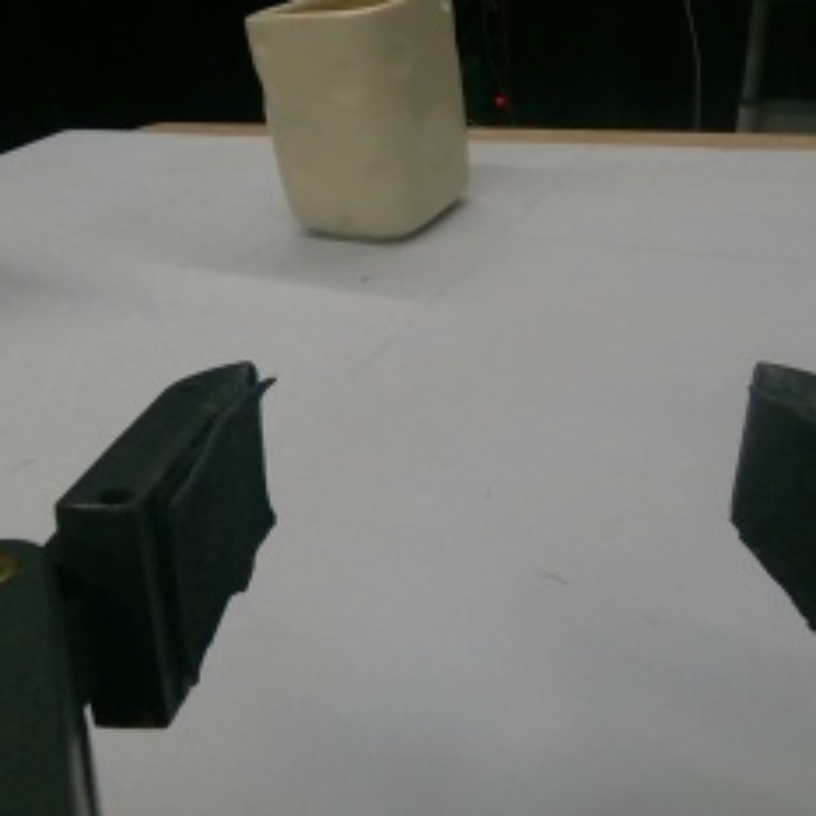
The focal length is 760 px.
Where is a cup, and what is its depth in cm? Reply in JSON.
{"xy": [355, 43], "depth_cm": 32.7}
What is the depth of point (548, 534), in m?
0.203
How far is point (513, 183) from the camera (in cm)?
44.0
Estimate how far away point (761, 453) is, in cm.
9.5
